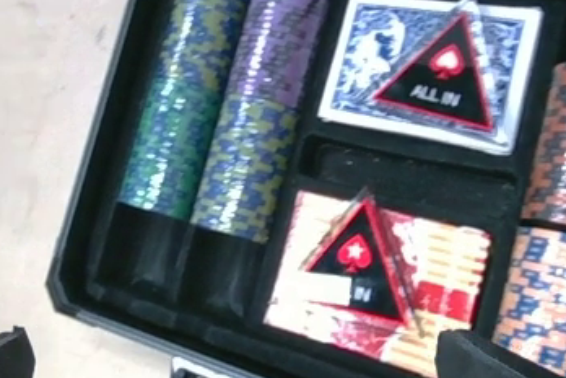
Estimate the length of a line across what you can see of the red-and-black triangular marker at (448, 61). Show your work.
Physical size ~ 5.1 cm
Edge pixels: (433, 115), (464, 7)
Apparent size = sqrt((464 - 433)**2 + (115 - 7)**2) = 112 px
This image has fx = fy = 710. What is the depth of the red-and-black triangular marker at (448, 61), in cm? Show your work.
Depth = focal length * physical size / apparent size = 710 * 5.1 / 112 = 32.3 cm
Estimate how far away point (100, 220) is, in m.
0.376
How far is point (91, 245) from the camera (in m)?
0.375
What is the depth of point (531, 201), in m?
0.286
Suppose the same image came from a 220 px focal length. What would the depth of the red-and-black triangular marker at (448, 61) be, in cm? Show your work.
Depth = focal length * physical size / apparent size = 220 * 5.1 / 112 = 10.0 cm
